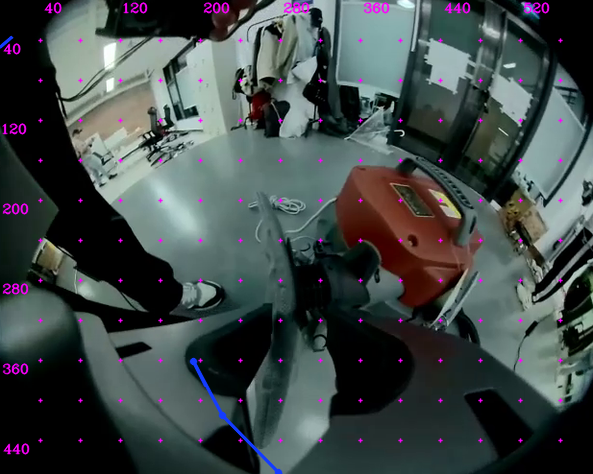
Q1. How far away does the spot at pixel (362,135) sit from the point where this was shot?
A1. About 4.6 feet from the camera.

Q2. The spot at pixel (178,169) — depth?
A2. About 3.7 feet from the camera.

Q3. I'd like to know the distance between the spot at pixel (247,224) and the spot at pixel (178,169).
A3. About 3.9 feet.

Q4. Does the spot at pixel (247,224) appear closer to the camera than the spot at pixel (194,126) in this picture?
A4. yes

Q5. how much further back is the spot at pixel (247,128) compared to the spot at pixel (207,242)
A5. About 3.8 feet further away.

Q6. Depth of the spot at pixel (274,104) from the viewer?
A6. 4.1 feet from the camera.

